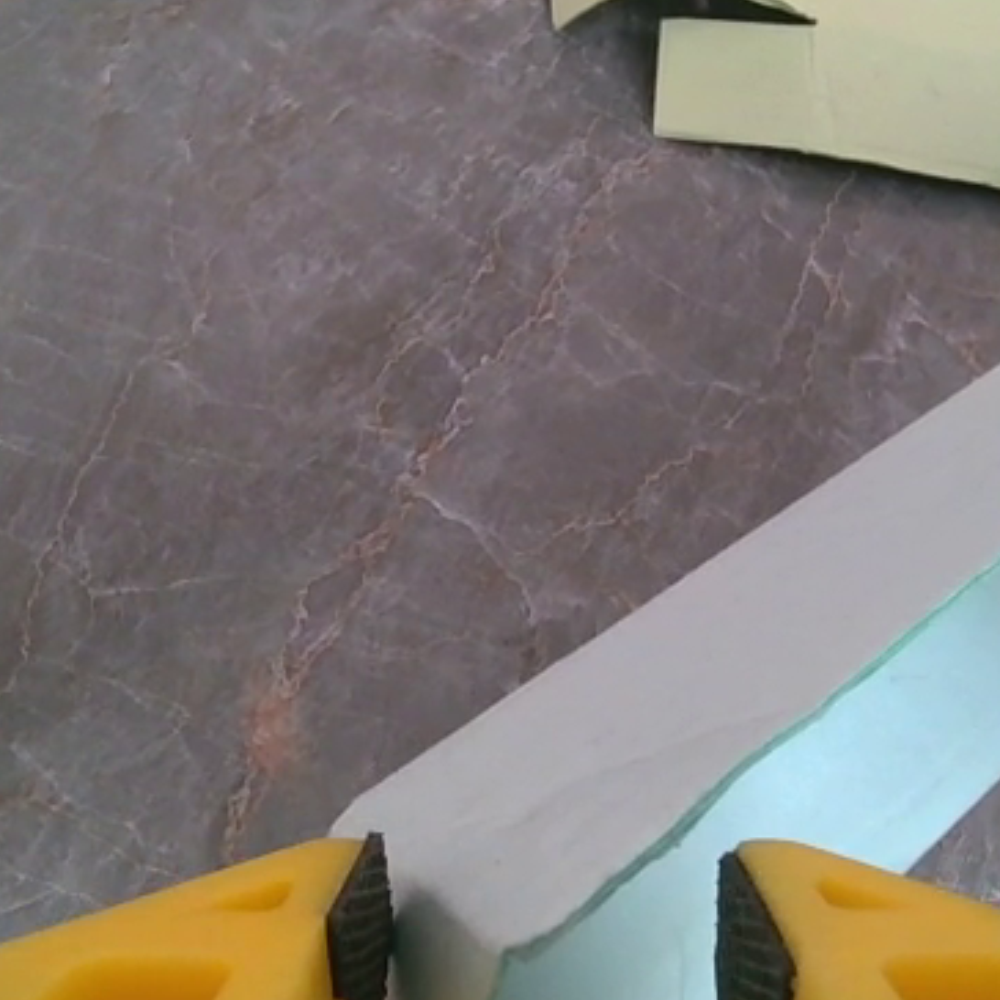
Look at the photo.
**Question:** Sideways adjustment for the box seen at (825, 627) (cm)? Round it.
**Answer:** 3 centimetres right.

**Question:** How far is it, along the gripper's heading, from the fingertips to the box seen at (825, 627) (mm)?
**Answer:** 23 millimetres.

